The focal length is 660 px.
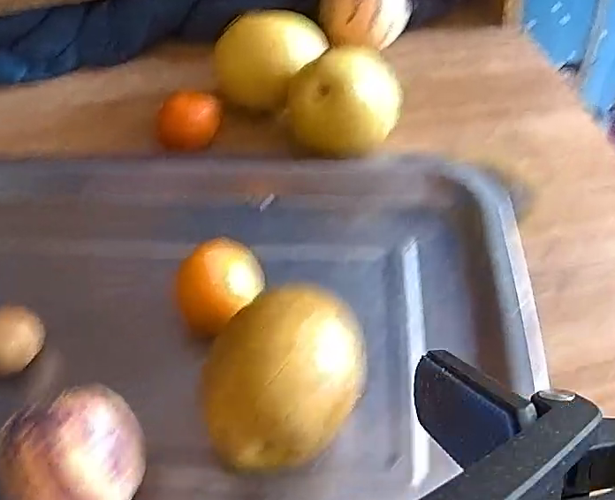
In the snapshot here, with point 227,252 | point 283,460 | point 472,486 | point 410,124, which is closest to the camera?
point 472,486

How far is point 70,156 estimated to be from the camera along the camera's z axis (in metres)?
0.327

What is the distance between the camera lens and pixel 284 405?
0.649 ft

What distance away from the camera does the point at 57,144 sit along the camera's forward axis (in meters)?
0.356

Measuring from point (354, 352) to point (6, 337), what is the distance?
13.7cm

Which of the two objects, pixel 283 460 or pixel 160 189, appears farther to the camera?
pixel 160 189

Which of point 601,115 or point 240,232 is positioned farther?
point 601,115

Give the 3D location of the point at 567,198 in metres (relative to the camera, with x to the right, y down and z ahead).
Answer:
(0.132, -0.024, 0.314)

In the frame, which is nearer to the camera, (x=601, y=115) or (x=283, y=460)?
(x=283, y=460)

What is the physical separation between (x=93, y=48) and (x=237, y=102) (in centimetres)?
12.2

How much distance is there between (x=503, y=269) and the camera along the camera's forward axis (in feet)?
0.882

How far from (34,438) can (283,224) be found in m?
0.160

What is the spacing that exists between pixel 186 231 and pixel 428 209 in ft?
0.377

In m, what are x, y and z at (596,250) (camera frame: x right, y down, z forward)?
(0.136, 0.002, 0.290)

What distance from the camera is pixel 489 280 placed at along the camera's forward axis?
271 mm

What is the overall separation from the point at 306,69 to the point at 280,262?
9.5 centimetres

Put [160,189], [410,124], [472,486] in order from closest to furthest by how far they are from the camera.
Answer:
[472,486] < [160,189] < [410,124]

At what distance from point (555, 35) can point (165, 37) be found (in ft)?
1.150

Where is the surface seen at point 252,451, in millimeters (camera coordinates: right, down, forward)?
(-16, 65, 204)

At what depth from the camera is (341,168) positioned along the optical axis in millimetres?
314

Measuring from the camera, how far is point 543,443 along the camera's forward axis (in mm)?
82

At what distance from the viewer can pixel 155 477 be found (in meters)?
0.225

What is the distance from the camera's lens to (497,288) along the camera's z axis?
265mm
